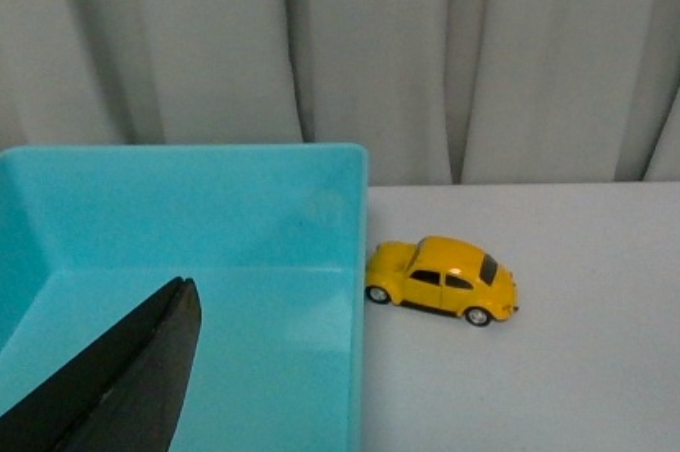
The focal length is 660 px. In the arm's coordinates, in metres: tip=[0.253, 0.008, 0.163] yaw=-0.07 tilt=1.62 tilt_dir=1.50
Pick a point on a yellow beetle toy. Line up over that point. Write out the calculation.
Yellow beetle toy: pixel (443, 280)
Spot straight below the gripper: below the image
Offset right in the image ≈ 0.030 m
Offset up in the image ≈ 0.257 m
Image right, in the arm's axes = (cos(yaw), sin(yaw)) = (cos(-0.07), sin(-0.07)) = (0.998, -0.070)
Image up, in the arm's axes = (-sin(yaw), cos(yaw)) = (0.070, 0.998)
Move = offset right · image right + offset up · image up = 0.030 · (0.998, -0.070) + 0.257 · (0.070, 0.998) = (0.048, 0.254) m
Goal = tip + move = (0.253, 0.008) + (0.048, 0.254) = (0.301, 0.262) m
Distance to move = √(0.048² + 0.254²) = 0.258 m
Already lined up (within 0.02 m)? 0.258 ≥ 0.02, so no
